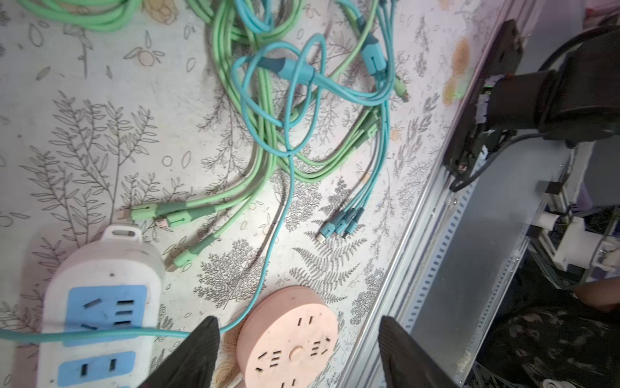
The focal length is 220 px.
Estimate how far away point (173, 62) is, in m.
0.134
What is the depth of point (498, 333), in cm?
78.9
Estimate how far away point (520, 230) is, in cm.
54.1
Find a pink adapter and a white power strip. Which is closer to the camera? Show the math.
Pink adapter: at (289, 332), depth ≈ 19.7 cm
White power strip: at (104, 290), depth ≈ 12.0 cm
Depths: 12.0 < 19.7
Closer to the camera: white power strip
